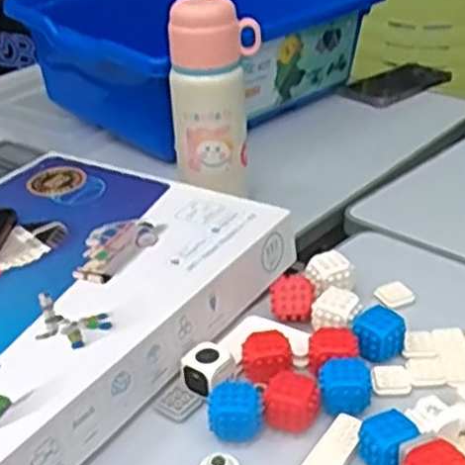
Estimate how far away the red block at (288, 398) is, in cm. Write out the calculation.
Opposite edges: (291, 370), (291, 433)
True size ≈ 4.5 cm
Apparent size = 433 − 370 = 63 px
Focal length ≈ 760 px
Depth = focal length × true size ÷ apparent size = 760 × 4.5 ÷ 63 = 54.3 cm
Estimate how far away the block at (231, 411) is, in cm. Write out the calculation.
Opposite edges: (235, 380), (234, 443)
True size ≈ 4.5 cm
Apparent size = √((235 − 234)² + (443 − 380)²) = 63 px
Depth = focal length × true size ÷ apparent size = 760 × 4.5 ÷ 63 = 54.3 cm
